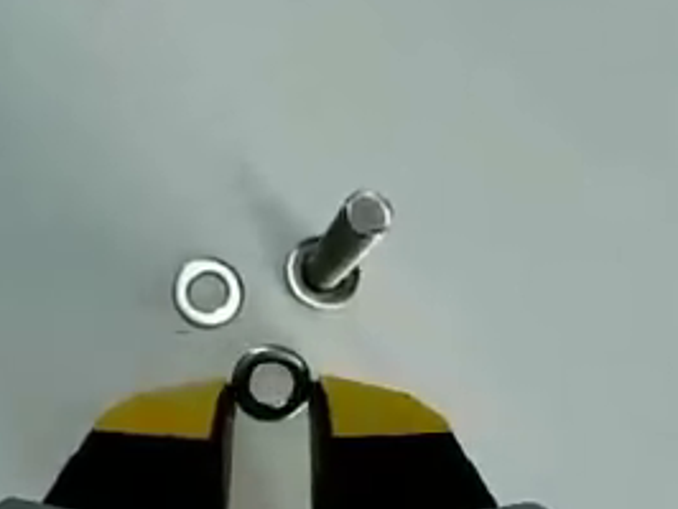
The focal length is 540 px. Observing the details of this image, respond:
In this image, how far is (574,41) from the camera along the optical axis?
0.194m

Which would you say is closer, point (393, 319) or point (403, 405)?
point (403, 405)

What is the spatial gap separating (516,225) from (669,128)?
0.095 metres

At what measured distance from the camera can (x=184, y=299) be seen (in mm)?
145

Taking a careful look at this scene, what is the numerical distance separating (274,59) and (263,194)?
4.7 centimetres

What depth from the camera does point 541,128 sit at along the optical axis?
0.589 ft

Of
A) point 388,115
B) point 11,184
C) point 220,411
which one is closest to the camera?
point 220,411

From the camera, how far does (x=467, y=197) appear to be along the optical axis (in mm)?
168

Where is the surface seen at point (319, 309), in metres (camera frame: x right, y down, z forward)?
(-0.005, 0.015, 0.151)

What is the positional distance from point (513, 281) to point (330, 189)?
6.4 cm

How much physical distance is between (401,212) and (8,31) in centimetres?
14.8

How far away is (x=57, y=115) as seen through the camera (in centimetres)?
14.8

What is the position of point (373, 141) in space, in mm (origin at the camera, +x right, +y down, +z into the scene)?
(11, -35, 166)

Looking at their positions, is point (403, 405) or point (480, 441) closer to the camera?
point (403, 405)

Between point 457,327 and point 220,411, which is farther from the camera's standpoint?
point 457,327

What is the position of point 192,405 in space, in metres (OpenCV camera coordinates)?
(-0.026, 0.030, 0.097)

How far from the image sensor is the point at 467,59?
18.1 cm

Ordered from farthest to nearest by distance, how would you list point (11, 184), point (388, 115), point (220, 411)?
point (388, 115)
point (11, 184)
point (220, 411)

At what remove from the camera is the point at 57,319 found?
13.6cm

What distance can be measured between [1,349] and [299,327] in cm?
8.5

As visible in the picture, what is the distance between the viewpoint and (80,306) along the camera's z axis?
0.454 feet

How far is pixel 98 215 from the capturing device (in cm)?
14.5

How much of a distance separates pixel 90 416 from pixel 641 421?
175mm
